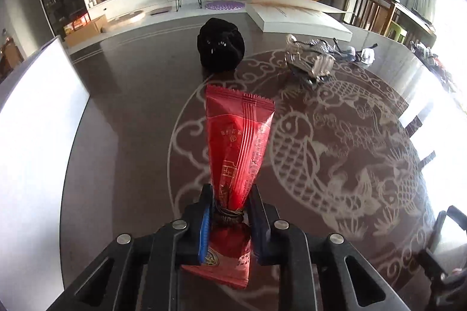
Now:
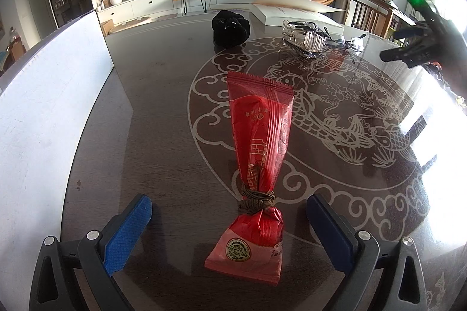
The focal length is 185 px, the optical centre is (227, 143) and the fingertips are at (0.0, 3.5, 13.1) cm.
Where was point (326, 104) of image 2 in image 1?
[333, 159]
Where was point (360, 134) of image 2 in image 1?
[366, 196]
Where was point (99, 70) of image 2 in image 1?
[74, 105]
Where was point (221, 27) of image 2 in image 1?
[207, 51]
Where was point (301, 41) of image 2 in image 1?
[307, 60]
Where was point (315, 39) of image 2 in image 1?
[325, 61]
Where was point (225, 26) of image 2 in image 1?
[212, 49]
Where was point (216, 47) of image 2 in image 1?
[203, 70]
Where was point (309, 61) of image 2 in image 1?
[316, 89]
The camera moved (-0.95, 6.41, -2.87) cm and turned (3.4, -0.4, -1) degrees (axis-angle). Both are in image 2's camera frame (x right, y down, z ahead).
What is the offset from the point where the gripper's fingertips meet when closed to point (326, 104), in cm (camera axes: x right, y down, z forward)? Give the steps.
Same point in image 1: (333, 159)
Lens distortion: too large to triangulate
Estimated depth ~ 17.0 cm
Right of the camera ~ 10.3 cm
Down from the camera ~ -4.1 cm
From the fingertips = (right, down, depth) - fingertips = (10.3, -4.1, 17.0) - (0.0, 3.5, 13.1) = (10.3, -7.6, 3.9) cm
Would the fingertips close on that exact spot? no
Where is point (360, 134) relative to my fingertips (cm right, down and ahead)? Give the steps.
Same point in image 1: (366, 196)
Lens distortion: too large to triangulate
Estimated depth ~ 14.6 cm
Right of the camera ~ 12.9 cm
Down from the camera ~ -0.9 cm
From the fingertips = (right, down, depth) - fingertips = (12.9, -0.9, 14.6) - (0.0, 3.5, 13.1) = (12.9, -4.4, 1.5) cm
Would the fingertips close on that exact spot? no
